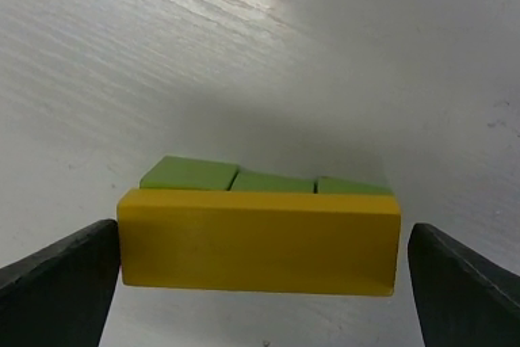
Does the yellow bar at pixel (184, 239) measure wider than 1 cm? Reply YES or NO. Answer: YES
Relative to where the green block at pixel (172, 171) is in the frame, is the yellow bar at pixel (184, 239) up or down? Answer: down
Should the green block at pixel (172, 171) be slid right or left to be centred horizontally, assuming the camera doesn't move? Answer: right
